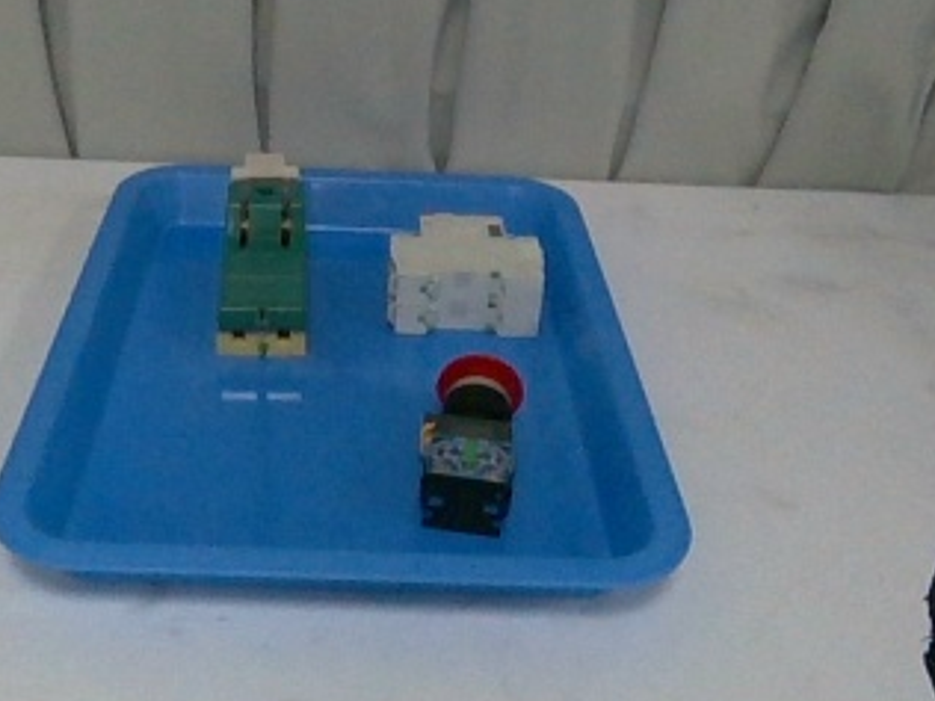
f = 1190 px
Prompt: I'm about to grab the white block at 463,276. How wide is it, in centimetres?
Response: 8 centimetres

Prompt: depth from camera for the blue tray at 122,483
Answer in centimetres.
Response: 50 centimetres

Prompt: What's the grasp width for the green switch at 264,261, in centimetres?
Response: 4 centimetres

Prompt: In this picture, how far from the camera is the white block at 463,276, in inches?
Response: 23 inches

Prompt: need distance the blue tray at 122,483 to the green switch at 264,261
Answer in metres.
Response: 0.15 metres

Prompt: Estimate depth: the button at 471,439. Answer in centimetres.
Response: 48 centimetres

